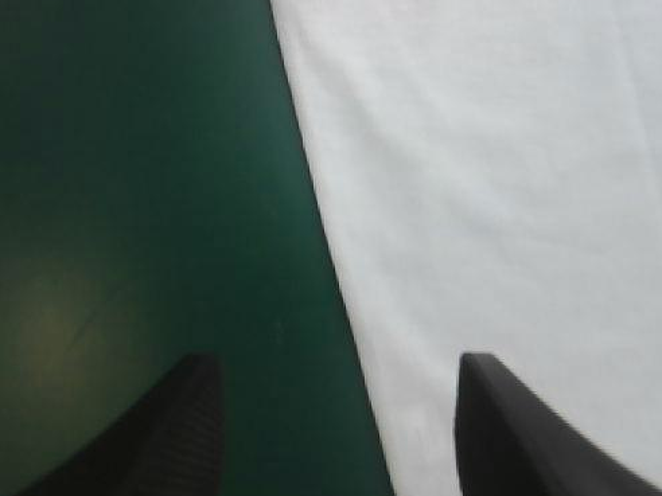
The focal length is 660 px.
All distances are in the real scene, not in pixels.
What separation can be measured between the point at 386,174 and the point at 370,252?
30 mm

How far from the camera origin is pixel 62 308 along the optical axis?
247mm

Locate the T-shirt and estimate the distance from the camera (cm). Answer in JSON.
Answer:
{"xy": [557, 137], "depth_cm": 24.7}

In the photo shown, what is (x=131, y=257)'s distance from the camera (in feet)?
0.804

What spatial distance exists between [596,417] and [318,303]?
4.42 inches

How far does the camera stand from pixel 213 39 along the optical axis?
240 mm

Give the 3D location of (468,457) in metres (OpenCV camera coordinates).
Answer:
(0.023, 0.035, 0.111)

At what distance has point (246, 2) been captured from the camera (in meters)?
0.241

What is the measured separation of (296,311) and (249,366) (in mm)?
27

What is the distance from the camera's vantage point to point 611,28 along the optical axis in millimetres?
246

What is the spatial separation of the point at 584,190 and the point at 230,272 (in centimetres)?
13.5

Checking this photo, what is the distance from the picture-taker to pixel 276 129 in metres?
0.244

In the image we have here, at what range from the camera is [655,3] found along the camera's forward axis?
245 mm

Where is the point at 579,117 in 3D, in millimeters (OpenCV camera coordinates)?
(93, -49, 247)

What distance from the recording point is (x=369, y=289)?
24.7cm
